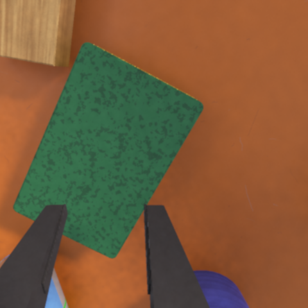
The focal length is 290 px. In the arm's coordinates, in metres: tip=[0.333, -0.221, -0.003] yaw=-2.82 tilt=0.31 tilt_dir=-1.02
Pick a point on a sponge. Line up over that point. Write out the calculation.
Sponge: pixel (106, 148)
Spot straight below the gripper: (117, 174)
Gap right in the picture ≈ -0.005 m
Gap up in the picture ≈ 0.013 m
Picture right, in the arm's axes = (cos(yaw), sin(yaw)) = (cos(-2.82), sin(-2.82)) = (-0.949, -0.316)
Picture up, in the arm's axes = (-sin(yaw), cos(yaw)) = (0.316, -0.949)
Move = gap right * picture right + gap up * picture up = -0.005 * (-0.949, -0.316) + 0.013 * (0.316, -0.949) = (0.009, -0.011) m
Goal = tip + move = (0.333, -0.221) + (0.009, -0.011) = (0.342, -0.232) m
Length of the move = sqrt(0.009^2 + (-0.011)^2) = 0.014 m
Lined up before the move (within 0.02 m)? 0.014 < 0.02, so yes
